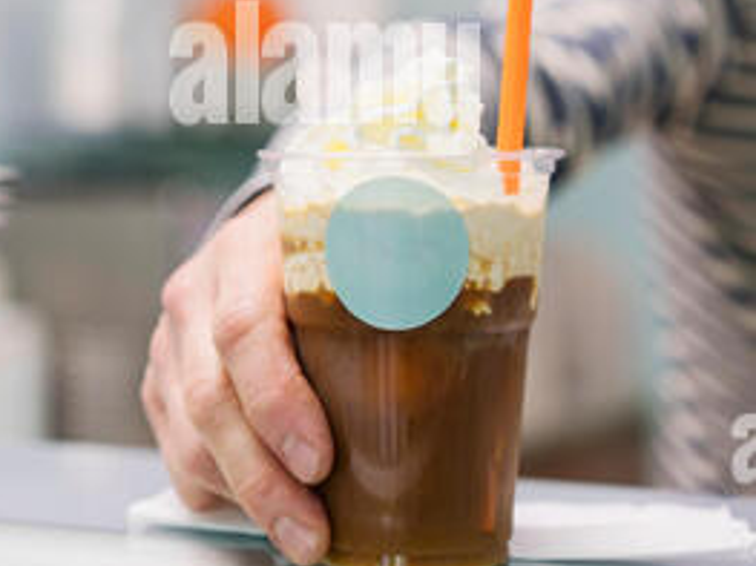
**Question:** how long is the clear plastic cup rim at (415, 156) actually, not in the image
**Answer:** 9.2 centimeters

**Question:** Calculate the distance from the clear plastic cup rim at (415, 156) to the iced coffee drink at (412, 326).
**Answer:** 5.0 centimeters

